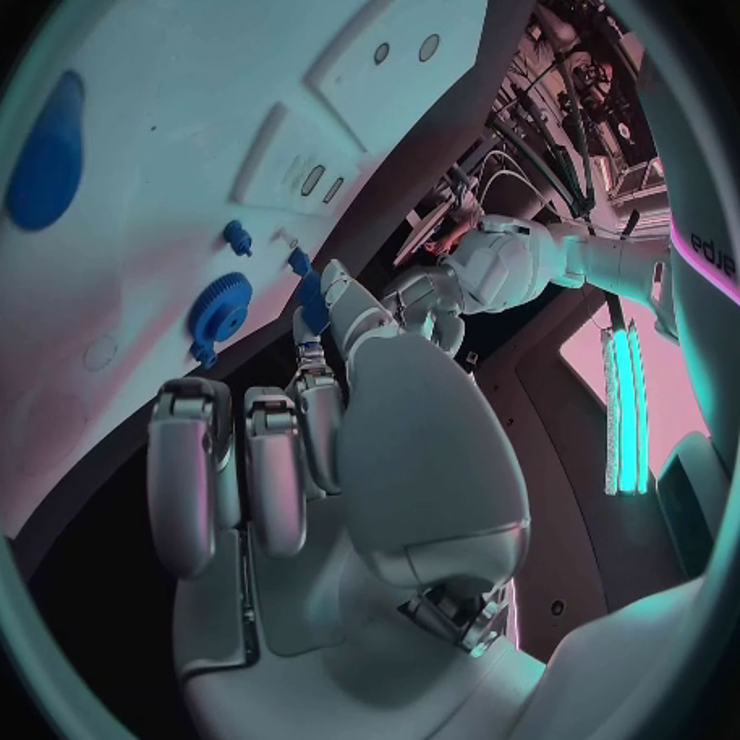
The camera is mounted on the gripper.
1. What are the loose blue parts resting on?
A pale, flat tabletop
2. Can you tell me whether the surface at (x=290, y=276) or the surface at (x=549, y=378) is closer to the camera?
Pretty sure it's the surface at (x=290, y=276).
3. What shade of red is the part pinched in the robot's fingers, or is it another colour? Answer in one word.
Blue
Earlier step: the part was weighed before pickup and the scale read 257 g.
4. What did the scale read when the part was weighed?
257 g
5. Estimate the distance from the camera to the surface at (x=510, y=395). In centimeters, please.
Roughly 201.3cm.
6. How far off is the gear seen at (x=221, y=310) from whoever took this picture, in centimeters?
Estimated at 14.2cm.
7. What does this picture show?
A robot hand holds a small blue part near a pale surface with other blue parts on it, while a second robot hand is visible behind it.
